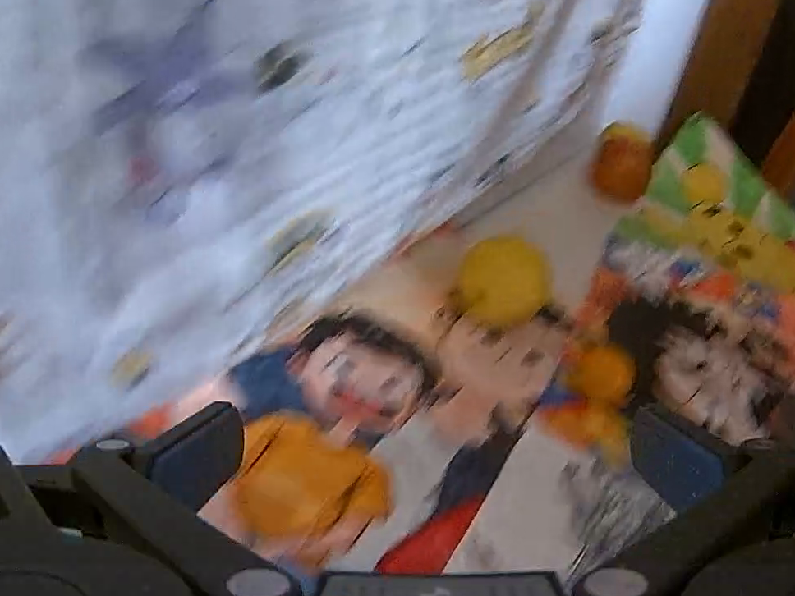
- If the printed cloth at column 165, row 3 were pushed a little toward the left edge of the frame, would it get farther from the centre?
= yes
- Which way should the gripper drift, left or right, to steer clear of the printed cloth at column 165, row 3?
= right
